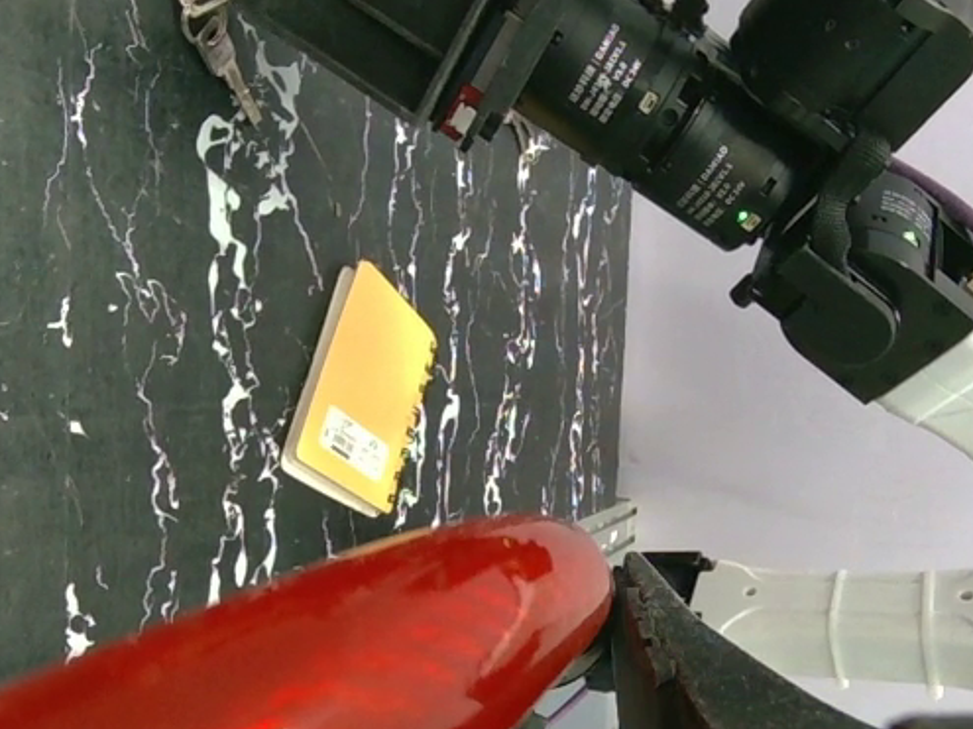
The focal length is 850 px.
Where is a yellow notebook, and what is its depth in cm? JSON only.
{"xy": [354, 423], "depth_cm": 40.8}
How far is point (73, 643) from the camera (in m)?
0.29
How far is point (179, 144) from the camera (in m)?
0.31
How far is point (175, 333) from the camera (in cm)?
31.5
